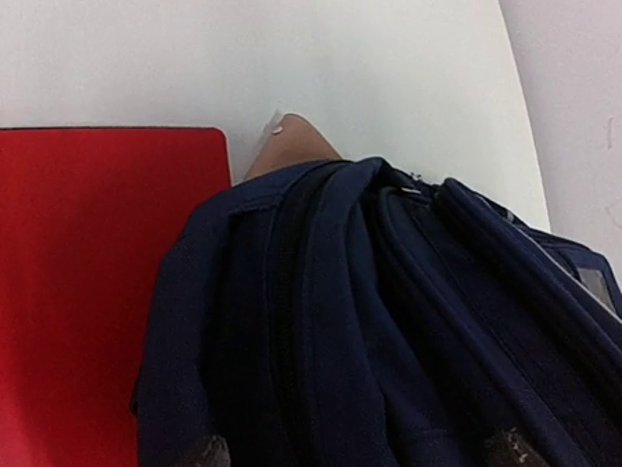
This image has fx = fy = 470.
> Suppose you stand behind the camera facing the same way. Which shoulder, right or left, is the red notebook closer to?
Left.
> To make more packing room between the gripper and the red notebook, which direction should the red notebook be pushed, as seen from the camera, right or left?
Left.
